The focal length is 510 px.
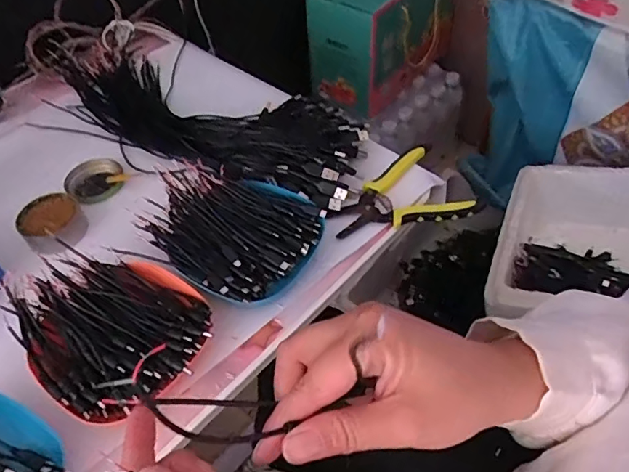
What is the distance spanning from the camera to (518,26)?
79.9 centimetres

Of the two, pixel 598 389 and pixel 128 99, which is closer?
pixel 598 389

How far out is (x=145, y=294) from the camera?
471 millimetres

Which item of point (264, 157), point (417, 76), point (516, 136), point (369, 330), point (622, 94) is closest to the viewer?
point (369, 330)

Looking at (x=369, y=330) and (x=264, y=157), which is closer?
(x=369, y=330)

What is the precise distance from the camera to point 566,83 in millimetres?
809

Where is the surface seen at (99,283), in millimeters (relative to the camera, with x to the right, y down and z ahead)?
(-197, 44, 473)

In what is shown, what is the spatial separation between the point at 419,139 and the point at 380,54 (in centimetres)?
25.3

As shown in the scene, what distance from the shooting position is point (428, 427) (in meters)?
0.244

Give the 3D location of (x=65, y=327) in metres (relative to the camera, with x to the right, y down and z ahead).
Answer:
(-0.213, 0.078, 0.441)

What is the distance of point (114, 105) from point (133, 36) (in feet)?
0.524

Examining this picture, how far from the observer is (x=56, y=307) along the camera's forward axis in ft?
1.465

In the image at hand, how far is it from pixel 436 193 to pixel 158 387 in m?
0.359

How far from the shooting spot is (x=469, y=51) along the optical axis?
1.183 meters

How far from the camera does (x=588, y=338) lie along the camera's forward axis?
29.3 centimetres

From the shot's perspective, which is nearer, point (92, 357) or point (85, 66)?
point (92, 357)

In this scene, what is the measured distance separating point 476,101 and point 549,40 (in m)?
0.502

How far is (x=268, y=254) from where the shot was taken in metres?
0.488

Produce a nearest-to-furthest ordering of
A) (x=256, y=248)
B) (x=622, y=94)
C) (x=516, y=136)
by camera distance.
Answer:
1. (x=256, y=248)
2. (x=622, y=94)
3. (x=516, y=136)

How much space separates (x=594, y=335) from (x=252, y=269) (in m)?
0.288

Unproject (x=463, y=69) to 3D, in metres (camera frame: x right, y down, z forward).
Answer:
(0.354, -0.397, 1.227)

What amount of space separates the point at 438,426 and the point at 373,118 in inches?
36.74

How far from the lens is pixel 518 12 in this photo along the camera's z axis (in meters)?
0.793
